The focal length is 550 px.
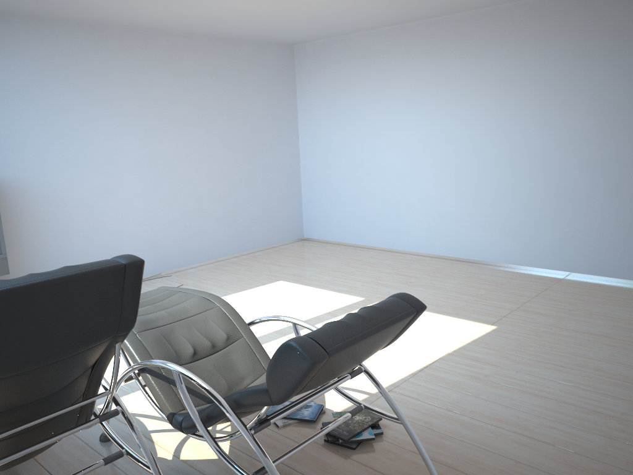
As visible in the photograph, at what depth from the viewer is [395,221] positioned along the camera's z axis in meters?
7.42

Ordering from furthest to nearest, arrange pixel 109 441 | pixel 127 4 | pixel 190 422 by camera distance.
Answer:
pixel 127 4
pixel 109 441
pixel 190 422

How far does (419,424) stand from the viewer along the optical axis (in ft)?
10.3

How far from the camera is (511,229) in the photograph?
6.34 m

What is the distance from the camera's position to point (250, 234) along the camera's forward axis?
7819mm

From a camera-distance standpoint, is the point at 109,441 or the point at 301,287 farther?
the point at 301,287

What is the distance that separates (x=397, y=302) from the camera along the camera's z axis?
2341 millimetres

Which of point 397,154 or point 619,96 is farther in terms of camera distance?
point 397,154

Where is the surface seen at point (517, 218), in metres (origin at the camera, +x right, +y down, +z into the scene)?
(2.30, -0.22, 6.28)

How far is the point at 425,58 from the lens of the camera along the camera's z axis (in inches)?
264

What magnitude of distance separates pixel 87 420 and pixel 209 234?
15.8 feet

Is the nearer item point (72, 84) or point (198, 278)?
point (72, 84)

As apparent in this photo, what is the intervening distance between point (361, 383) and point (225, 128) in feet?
15.2

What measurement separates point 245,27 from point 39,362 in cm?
556

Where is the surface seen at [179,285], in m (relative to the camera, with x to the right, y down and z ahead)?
(-1.58, 0.55, 6.33)

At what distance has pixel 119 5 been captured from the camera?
5255mm

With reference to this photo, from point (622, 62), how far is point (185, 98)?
484 centimetres

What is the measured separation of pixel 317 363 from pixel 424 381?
1997mm

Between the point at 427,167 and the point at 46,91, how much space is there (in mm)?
4422

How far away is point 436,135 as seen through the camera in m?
6.78

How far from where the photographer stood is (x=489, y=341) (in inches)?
169

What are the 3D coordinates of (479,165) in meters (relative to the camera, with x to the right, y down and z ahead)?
(1.92, -0.85, 6.48)

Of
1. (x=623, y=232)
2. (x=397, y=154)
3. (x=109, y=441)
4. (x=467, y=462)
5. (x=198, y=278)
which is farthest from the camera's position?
(x=397, y=154)
